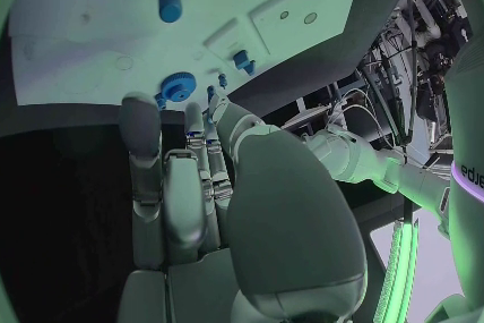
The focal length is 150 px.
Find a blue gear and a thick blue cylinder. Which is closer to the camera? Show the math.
Blue gear: at (176, 88), depth ≈ 22.0 cm
Thick blue cylinder: at (170, 10), depth ≈ 7.3 cm
Depths: 7.3 < 22.0
Closer to the camera: thick blue cylinder
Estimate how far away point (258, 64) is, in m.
0.273
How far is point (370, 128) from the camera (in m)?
1.125
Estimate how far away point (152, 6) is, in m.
0.099
